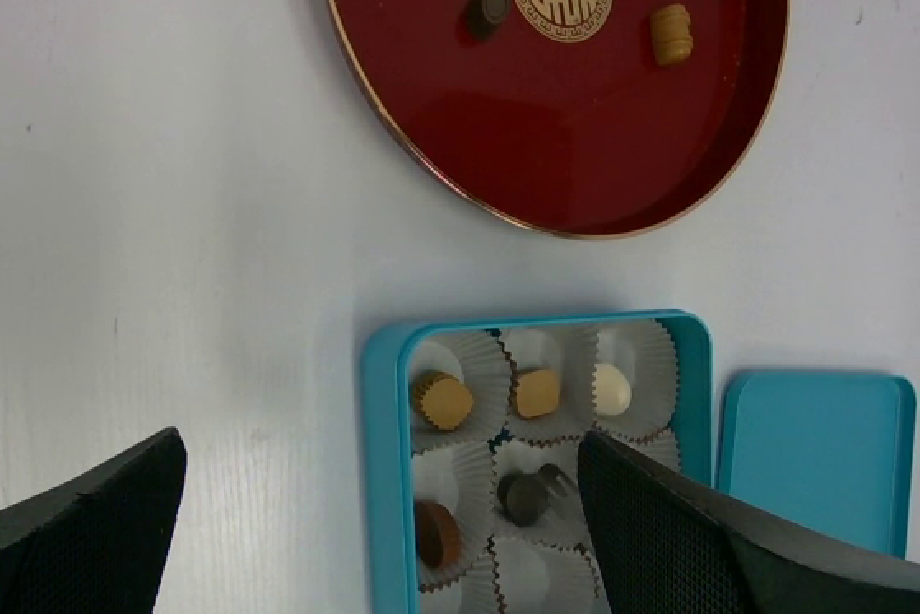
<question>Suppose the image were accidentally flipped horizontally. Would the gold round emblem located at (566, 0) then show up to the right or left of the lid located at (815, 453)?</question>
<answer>Right</answer>
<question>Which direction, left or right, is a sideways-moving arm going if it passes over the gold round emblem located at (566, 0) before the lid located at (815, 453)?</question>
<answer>Right</answer>
